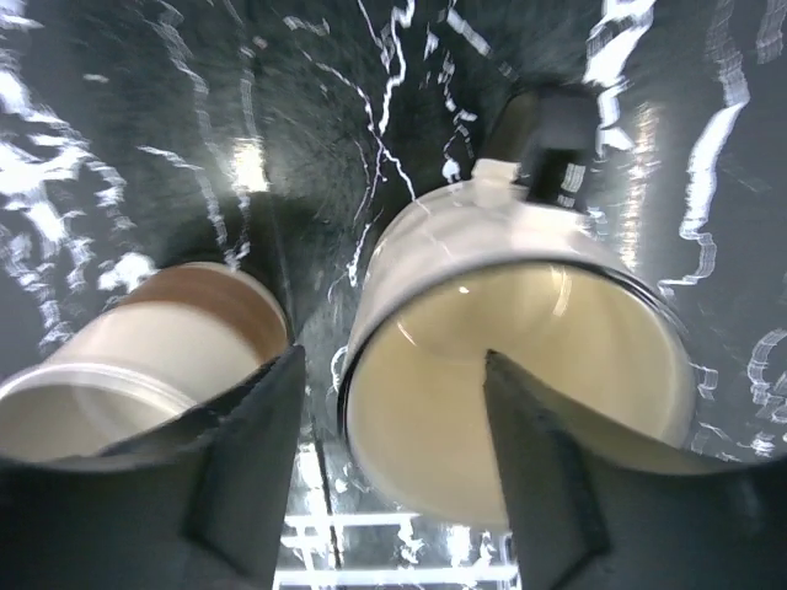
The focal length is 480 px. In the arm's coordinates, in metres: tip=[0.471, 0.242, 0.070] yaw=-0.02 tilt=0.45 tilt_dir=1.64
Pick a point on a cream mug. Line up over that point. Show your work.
Cream mug: at (487, 264)
Where the gripper would land: (399, 291)
Offset right in the picture ≈ 0.023 m
Offset up in the picture ≈ 0.043 m
Picture right, in the arm's axes = (cos(yaw), sin(yaw)) = (cos(-0.02), sin(-0.02)) = (1.000, -0.020)
Picture up, in the arm's axes = (-sin(yaw), cos(yaw)) = (0.020, 1.000)
Move = offset right × picture right + offset up × picture up = 0.023 × (1.000, -0.020) + 0.043 × (0.020, 1.000) = (0.024, 0.043) m
New position = tip + move = (0.471, 0.242) + (0.024, 0.043) = (0.495, 0.285) m
Length of the move = √(0.024² + 0.043²) = 0.049 m
Lined up before the move (within 0.02 m)? 0.049 ≥ 0.02, so no
